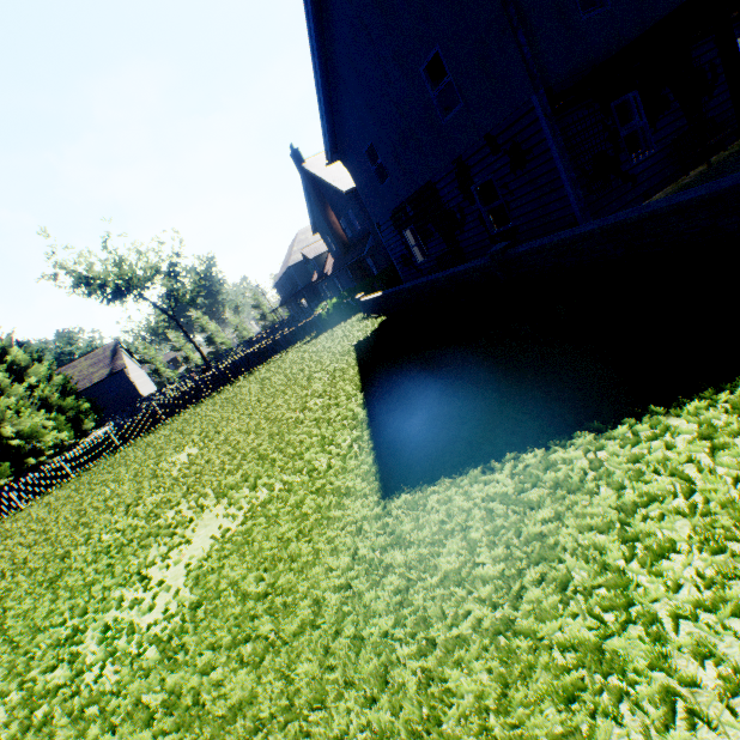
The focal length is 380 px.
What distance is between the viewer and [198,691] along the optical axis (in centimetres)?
280

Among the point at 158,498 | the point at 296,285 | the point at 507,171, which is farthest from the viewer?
the point at 296,285

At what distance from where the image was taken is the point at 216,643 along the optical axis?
3154 millimetres

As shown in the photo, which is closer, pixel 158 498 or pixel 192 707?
pixel 192 707

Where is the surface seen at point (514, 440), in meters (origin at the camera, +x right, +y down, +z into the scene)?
(1.33, 0.64, 3.54)

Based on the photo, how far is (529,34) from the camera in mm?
8378

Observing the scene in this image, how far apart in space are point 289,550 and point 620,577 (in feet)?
9.50

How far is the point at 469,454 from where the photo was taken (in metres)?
3.72

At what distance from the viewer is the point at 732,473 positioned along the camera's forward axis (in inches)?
88.6

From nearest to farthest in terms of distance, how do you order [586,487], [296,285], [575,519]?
[575,519] < [586,487] < [296,285]

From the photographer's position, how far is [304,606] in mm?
3030

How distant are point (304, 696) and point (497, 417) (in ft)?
9.40

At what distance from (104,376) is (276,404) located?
53004 mm

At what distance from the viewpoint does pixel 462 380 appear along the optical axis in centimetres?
561

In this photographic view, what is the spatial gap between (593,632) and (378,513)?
6.77 ft

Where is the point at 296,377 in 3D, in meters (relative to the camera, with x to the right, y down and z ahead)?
(-2.45, 0.26, 12.76)

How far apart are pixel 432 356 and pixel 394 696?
5.61m

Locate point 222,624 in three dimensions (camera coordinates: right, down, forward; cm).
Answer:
(-128, 220, 333)

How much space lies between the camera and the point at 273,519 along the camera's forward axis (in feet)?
14.5

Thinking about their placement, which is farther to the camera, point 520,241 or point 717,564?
point 520,241

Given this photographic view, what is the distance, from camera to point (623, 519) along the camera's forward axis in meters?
2.33

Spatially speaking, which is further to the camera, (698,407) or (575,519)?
(698,407)

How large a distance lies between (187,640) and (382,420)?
10.8 feet
